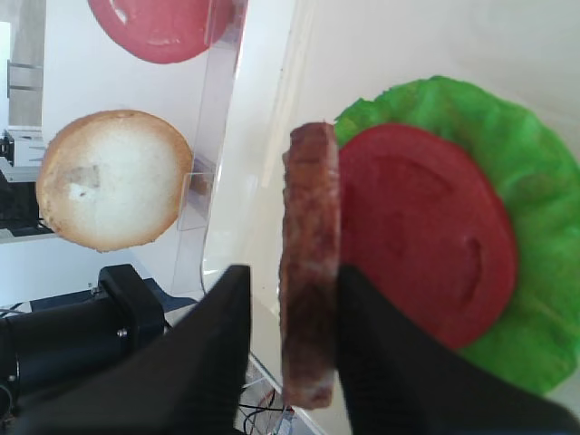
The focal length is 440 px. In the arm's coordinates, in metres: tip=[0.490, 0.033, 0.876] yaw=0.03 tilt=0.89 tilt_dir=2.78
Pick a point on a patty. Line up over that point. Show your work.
Patty: at (310, 272)
Going straight down, the gripper lands at: (405, 267)
Gap right in the picture ≈ 0.015 m (as if seen from straight overhead; perspective puts the point's pixel left of the landing spot)
Gap up in the picture ≈ 0.010 m
Picture right, in the arm's axes = (cos(yaw), sin(yaw)) = (cos(0.03), sin(0.03)) = (1.000, 0.030)
Picture up, in the arm's axes = (-sin(yaw), cos(yaw)) = (-0.030, 1.000)
Move = gap right × picture right + gap up × picture up = 0.015 × (1.000, 0.030) + 0.010 × (-0.030, 1.000) = (0.015, 0.010) m
New position = tip + move = (0.490, 0.033) + (0.015, 0.010) = (0.505, 0.043) m
Distance to move = √(0.015² + 0.010²) = 0.018 m
Lined up to begin with (within 0.02 m)? 0.018 < 0.02, so yes
